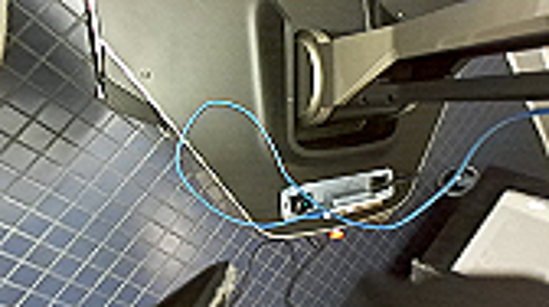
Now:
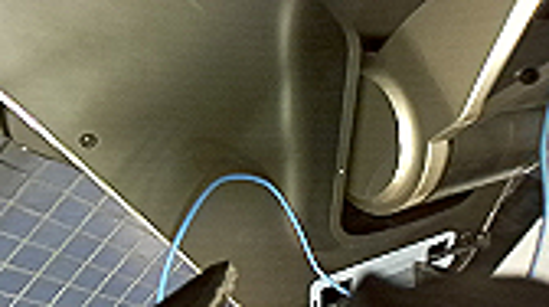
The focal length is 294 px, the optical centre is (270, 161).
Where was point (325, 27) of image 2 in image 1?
[273, 17]
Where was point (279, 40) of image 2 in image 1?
[250, 27]
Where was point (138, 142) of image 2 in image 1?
[172, 78]
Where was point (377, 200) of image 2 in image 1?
[310, 111]
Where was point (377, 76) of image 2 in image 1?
[302, 39]
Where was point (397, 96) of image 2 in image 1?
[311, 46]
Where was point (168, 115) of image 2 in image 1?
[188, 65]
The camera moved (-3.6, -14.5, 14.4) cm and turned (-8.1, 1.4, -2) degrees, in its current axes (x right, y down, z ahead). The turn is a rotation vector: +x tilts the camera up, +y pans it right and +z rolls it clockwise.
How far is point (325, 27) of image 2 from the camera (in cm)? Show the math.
Same point in image 1: (273, 17)
Lens distortion: small
Without the rotation = (273, 17) rotated by (8.1, -1.4, 2) degrees = (272, -39)
Disparity in y = -39 − 27 = -66 px
Pixels from centre = -39 − 161 = -200 px
Depth = (focal length × move down − pixels from centre × move ahead) ÷ disparity = (294 × (-14.5) − (-200) × 14.4) ÷ (-66) = (-4263 − (-2880)) ÷ (-66) = -1383 ÷ (-66) = 21.0 cm
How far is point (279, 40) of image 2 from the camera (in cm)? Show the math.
Same point in image 1: (250, 27)
Lens distortion: small
Without the rotation = (250, 27) rotated by (8.1, -1.4, 2) degrees = (247, -28)
Disparity in y = -28 − 40 = -68 px
Pixels from centre = -28 − 161 = -189 px
Depth = (focal length × move down − pixels from centre × move ahead) ÷ disparity = (294 × (-14.5) − (-189) × 14.4) ÷ (-68) = (-4263 − (-2721.6)) ÷ (-68) = -1541.4 ÷ (-68) = 22.7 cm
